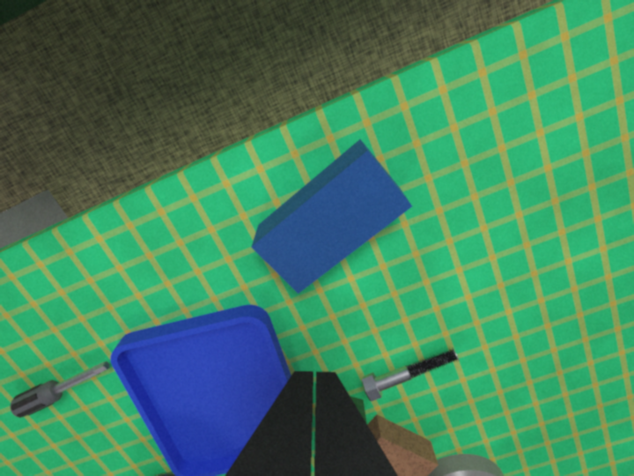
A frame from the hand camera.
Q1. Assess if the point at (523, 150) is at a larger distance from the camera than the box located at (403, 448). Write 1 for yes and 0 for no.
A1. 0

Q2. Seen from the camera, which is farther off, the block located at (329, 218) or the tray located at (203, 384)?
A2. The tray.

Q3. Find the real distance, not the image one, between the point at (85, 40) and the box located at (403, 448). Roughly is fine.
A3. Approx. 38 inches.

Q4. distance camera the bolt located at (404, 374)
Roughly is fine.
A4. Approx. 13 inches.

Q5. does the point at (85, 40) sit closer to the lens than the point at (459, 242) does
Write 1 for yes and 0 for no.
A5. 0

Q6. Give me the range from the camera to the screwdriver located at (50, 392). Roughly is fine.
A6. Approx. 13 inches.

Q7. Which lies at the greater depth: the point at (559, 435) or the point at (537, 174)?
A7. The point at (559, 435).

Q8. Does the point at (581, 359) appear deeper in the image than the point at (406, 136)? Write 1 for yes and 0 for no.
A8. 1

